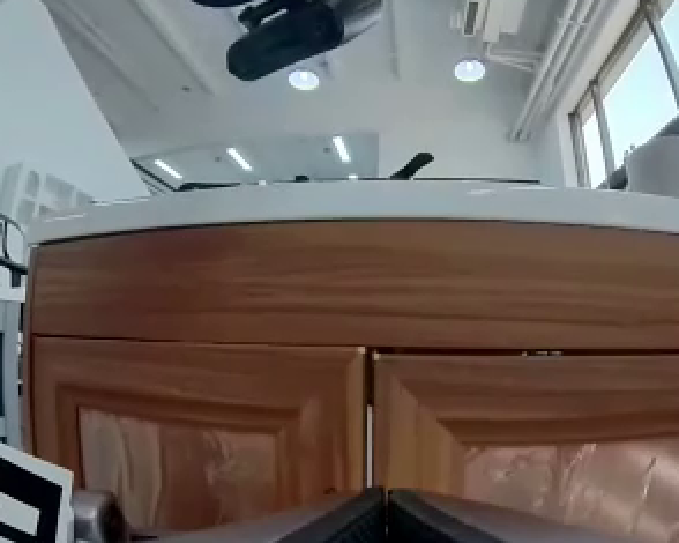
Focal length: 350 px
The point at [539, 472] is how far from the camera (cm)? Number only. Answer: 16.9
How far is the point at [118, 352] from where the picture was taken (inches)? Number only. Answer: 9.6
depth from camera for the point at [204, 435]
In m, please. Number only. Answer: 0.221
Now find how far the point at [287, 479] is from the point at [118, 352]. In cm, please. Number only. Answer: 15.9
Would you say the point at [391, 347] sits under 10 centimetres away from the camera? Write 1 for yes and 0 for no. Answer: 0
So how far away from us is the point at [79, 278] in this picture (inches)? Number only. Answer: 10.3
